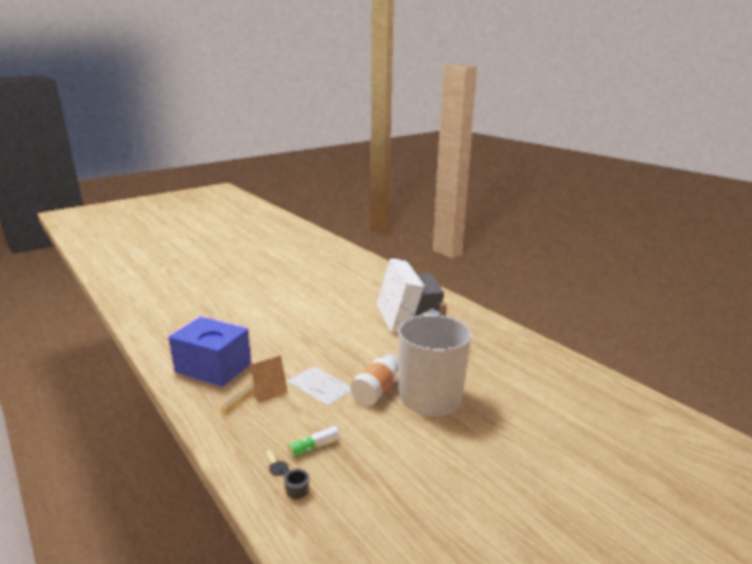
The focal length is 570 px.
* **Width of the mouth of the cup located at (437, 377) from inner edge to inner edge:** 9.3 cm
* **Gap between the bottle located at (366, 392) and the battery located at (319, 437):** 7.5 cm
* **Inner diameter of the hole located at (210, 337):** 3.7 cm
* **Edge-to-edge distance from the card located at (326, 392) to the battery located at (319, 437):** 6.7 cm
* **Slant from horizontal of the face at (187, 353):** 90°
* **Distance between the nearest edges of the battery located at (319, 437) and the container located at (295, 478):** 3.3 cm
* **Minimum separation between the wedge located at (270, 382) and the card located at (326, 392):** 1.4 cm
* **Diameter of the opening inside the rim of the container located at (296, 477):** 2.3 cm
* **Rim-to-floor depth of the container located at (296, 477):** 1.6 cm
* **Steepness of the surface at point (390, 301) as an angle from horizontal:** 75°
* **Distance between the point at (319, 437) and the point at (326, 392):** 11.9 cm
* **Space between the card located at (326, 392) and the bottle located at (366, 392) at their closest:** 1.6 cm
